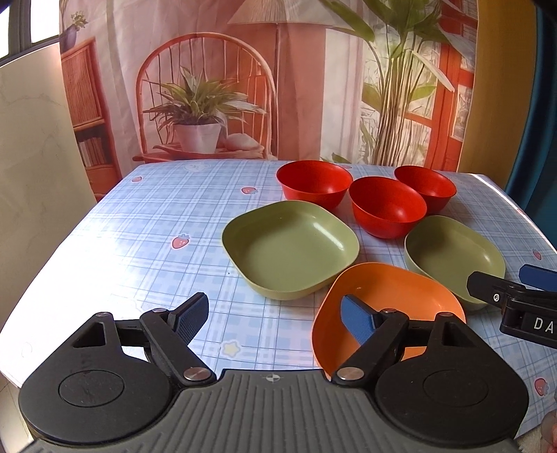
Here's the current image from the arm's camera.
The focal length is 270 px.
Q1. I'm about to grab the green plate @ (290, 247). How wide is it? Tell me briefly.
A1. Best guess: 0.137 metres.

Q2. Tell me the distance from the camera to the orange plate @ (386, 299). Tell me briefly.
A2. Approximately 0.266 metres.

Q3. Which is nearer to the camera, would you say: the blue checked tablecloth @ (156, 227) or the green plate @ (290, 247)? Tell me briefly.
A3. The nearer one is the green plate.

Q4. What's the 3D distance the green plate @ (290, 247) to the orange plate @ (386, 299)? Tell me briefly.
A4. 0.132 metres

